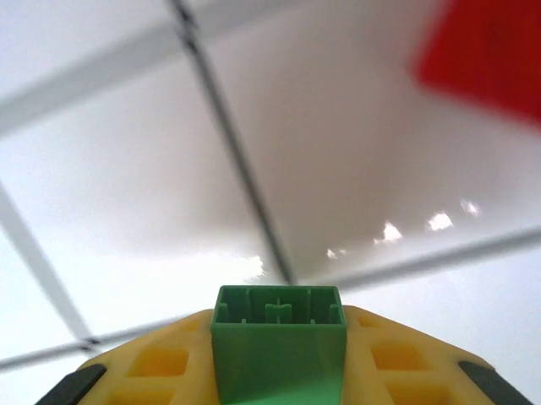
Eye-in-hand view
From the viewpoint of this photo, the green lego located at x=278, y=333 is 0.074 m away.
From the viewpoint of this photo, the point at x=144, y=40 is 0.105 m away.
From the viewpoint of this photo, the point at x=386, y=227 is 0.115 m away.
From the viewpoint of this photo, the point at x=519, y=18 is 0.090 m away.
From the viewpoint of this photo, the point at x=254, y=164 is 0.114 m away.
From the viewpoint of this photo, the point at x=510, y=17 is 0.090 m away.
